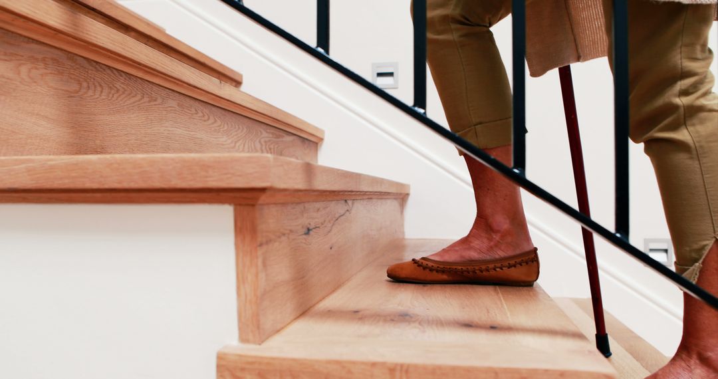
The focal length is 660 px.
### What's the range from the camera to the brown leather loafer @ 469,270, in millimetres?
1012

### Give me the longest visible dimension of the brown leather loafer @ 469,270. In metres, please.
0.234

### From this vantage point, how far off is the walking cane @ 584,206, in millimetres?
1161

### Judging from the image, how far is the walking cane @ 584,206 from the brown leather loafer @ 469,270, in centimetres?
28.9

